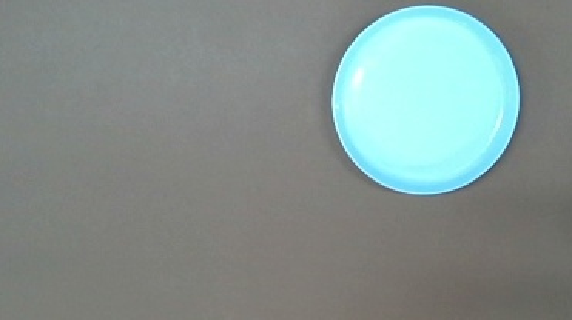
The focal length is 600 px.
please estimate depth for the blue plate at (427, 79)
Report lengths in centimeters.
60.3 cm

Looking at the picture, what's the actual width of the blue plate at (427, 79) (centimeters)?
18.5 cm

